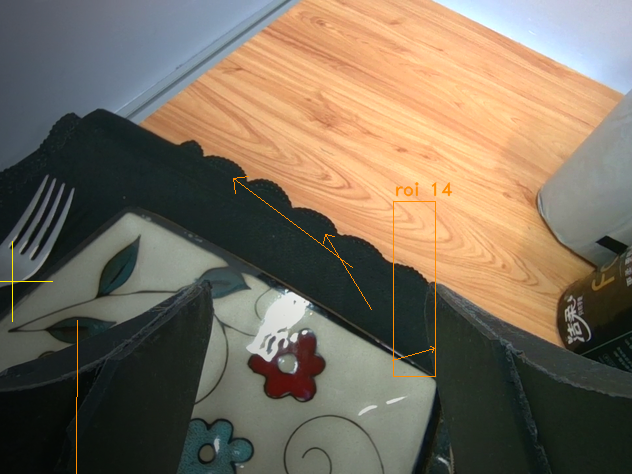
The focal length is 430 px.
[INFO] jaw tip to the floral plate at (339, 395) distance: 0.096 metres
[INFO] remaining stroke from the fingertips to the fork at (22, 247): 0.068 metres
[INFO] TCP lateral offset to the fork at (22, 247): Left 0.169 metres
